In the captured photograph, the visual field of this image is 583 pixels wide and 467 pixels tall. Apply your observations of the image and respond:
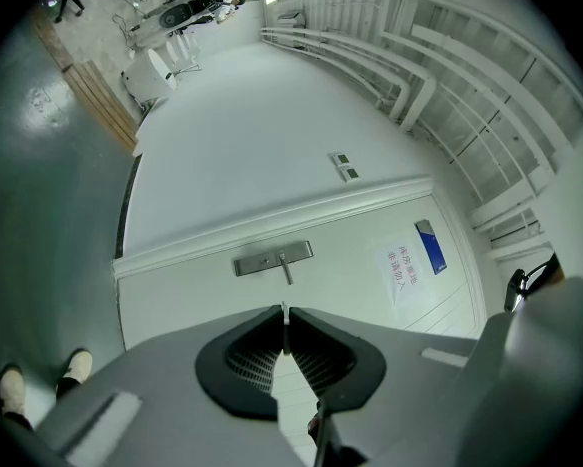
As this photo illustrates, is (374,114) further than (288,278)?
Yes

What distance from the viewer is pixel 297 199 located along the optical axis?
26.06 inches

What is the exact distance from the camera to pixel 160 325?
1.556ft

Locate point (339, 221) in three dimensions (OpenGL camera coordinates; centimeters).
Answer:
(21.0, 5.3, -64.6)

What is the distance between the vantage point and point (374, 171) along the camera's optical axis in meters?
0.73

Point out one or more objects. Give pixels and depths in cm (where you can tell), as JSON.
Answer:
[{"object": "key", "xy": [283, 306]}, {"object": "paper notice", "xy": [403, 270], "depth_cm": 57.4}]

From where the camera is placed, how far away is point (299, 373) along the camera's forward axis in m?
0.44

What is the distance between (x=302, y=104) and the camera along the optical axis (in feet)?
3.08

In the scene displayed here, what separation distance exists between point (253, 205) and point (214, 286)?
0.38 meters

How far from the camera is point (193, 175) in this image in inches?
28.04

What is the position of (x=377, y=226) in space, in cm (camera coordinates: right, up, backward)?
(39.2, 3.2, -64.1)

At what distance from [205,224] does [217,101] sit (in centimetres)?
121.0

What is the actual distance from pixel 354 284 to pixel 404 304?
0.831ft

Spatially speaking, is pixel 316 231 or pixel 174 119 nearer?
pixel 316 231

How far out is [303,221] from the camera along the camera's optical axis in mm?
633

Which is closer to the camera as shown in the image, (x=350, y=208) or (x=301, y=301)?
(x=301, y=301)

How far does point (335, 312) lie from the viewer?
1.717ft

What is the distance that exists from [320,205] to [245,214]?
32.7 centimetres
